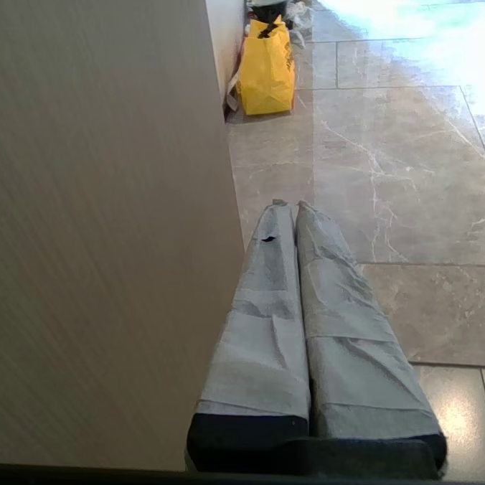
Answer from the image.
the bag at pixel [265, 86] span: 0.3 m
distance camera to the bag at pixel [265, 86]: 1.5 m
